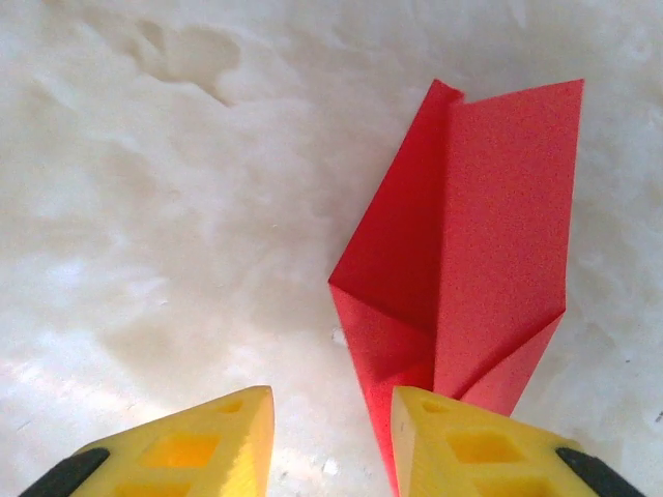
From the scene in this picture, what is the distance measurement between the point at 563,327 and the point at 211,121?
18.0cm

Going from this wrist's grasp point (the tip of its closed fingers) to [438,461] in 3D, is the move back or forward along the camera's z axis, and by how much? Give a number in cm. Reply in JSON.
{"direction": "back", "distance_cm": 3.2}

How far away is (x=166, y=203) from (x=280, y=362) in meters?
0.078

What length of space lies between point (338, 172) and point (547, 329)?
11.9cm

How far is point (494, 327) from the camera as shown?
17.9cm

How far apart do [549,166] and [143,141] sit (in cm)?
17.5

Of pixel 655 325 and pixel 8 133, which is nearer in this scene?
pixel 8 133

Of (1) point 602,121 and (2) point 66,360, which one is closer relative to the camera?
(2) point 66,360

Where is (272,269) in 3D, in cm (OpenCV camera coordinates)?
(-2.4, 0.7, 16.6)

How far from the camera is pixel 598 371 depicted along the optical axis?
19.1 centimetres

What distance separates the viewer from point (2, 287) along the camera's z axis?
150mm

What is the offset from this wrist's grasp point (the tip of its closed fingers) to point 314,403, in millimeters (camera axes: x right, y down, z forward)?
(-8, 27, 76)

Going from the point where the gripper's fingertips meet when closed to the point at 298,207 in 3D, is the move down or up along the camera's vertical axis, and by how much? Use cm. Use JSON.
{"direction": "up", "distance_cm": 5.4}

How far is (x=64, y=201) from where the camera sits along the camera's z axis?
153mm

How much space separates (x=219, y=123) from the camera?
161 mm

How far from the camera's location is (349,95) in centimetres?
17.0

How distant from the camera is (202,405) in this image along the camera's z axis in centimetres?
7.9

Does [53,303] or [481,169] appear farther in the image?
[481,169]

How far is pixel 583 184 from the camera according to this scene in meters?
0.188

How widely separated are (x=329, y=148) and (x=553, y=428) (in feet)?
0.537

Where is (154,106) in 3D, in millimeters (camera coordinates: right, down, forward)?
(-69, -57, 157)

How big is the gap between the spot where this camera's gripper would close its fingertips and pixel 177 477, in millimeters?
42

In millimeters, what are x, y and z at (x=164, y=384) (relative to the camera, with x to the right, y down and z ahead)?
(-66, 52, 160)

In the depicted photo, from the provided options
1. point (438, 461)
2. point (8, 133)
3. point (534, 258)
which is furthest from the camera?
point (534, 258)

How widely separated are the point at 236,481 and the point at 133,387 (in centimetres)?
11.7

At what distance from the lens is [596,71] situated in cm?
18.8

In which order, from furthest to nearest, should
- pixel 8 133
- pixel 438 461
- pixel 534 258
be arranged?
1. pixel 534 258
2. pixel 8 133
3. pixel 438 461
